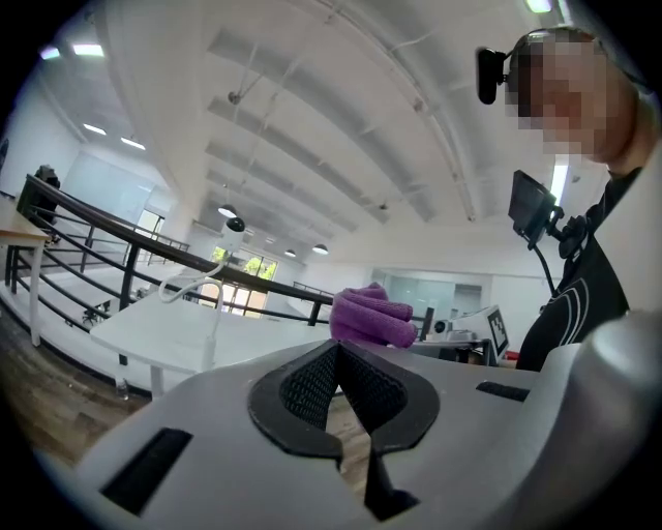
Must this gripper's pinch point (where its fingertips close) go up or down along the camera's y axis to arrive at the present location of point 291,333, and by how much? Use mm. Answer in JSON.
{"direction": "down", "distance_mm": 415}

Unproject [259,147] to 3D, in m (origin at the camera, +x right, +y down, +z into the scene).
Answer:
(-1.987, -2.985, 3.235)

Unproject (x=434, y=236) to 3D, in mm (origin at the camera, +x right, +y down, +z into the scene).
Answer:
(2837, -779, 4050)

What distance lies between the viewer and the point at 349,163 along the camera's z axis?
10.763 feet

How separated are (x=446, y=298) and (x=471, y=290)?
3.412 ft

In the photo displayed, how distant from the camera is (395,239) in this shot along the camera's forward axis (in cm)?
506.2

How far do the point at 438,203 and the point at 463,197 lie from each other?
0.902m

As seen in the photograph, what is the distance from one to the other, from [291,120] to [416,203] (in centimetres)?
345.9

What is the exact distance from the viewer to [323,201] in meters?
5.257

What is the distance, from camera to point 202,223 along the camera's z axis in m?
5.633

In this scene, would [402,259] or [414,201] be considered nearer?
[414,201]

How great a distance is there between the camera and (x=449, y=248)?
365.4cm

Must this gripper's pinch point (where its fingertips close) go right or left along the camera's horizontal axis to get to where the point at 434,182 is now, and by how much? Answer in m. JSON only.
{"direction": "right", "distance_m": 2.164}

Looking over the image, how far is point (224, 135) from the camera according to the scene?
278.9 centimetres

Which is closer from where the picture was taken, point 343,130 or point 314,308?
point 314,308

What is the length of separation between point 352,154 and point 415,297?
5.365 metres

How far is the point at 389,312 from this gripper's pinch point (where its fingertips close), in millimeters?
42

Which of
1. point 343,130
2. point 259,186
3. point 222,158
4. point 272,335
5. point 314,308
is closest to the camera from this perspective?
point 272,335

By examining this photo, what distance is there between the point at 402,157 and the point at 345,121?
4.245ft

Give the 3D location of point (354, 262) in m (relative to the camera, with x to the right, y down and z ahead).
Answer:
(0.714, -0.044, 6.218)

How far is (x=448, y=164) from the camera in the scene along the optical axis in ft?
6.937

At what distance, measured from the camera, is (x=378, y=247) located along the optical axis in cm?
554.1

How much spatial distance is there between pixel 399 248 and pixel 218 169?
6.577 meters

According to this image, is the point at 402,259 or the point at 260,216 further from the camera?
the point at 260,216

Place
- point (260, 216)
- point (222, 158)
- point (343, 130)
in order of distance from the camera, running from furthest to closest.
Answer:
1. point (260, 216)
2. point (222, 158)
3. point (343, 130)

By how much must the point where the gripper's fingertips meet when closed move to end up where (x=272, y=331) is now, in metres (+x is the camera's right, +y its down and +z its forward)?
(-0.410, 0.377, 0.789)

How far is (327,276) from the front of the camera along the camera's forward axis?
7.239 meters
